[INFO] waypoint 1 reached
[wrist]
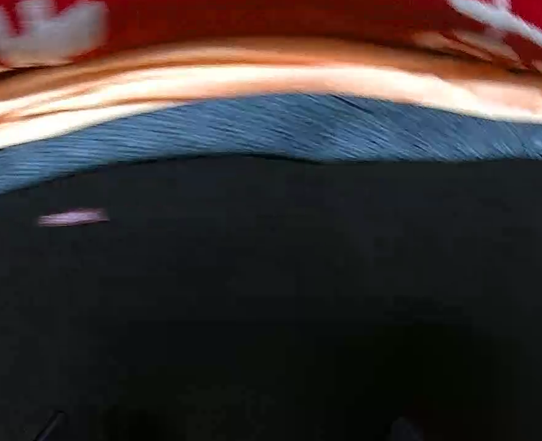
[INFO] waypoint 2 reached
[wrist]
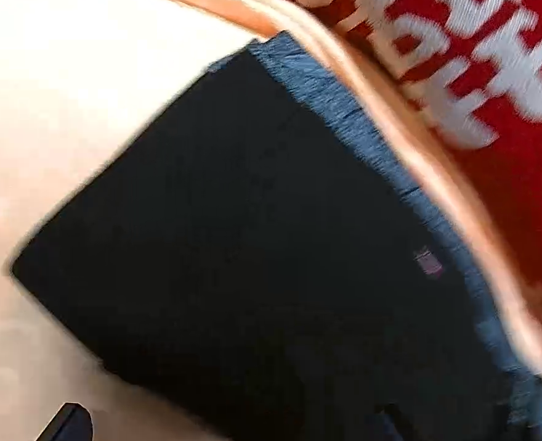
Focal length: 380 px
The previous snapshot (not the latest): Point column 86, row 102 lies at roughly 0.20 metres from the camera.
